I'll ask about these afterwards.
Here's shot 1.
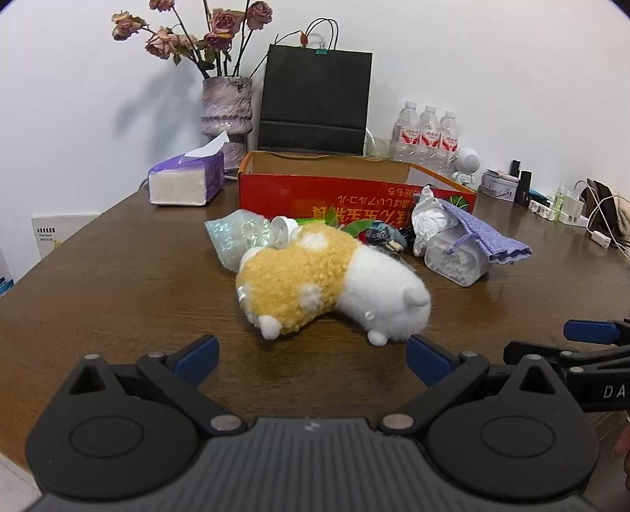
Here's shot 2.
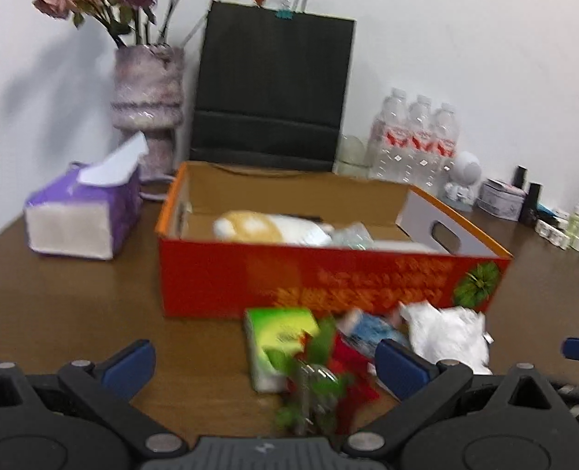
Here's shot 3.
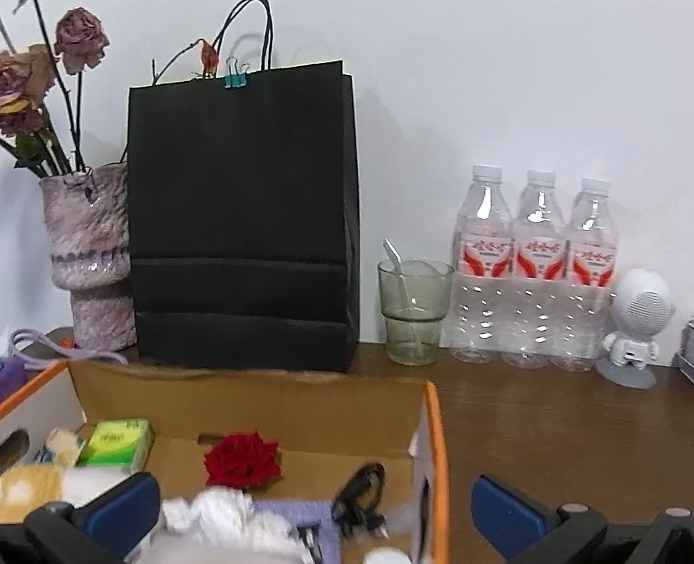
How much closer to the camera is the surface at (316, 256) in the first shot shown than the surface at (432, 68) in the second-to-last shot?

0.465 metres

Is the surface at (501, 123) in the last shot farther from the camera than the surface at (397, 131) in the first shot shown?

no

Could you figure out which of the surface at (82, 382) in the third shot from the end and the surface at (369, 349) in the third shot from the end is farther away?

the surface at (369, 349) in the third shot from the end

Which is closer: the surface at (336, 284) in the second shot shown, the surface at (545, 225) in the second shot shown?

the surface at (336, 284) in the second shot shown

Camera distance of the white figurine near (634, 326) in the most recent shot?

0.483 metres

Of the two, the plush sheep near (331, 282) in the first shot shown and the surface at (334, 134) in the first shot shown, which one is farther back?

the surface at (334, 134) in the first shot shown

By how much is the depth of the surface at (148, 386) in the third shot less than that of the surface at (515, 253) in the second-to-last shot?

0.158 metres

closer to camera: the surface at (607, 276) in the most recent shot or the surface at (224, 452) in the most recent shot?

the surface at (224, 452) in the most recent shot

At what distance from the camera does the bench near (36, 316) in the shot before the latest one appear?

0.220 metres

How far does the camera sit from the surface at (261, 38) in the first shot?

0.612 metres

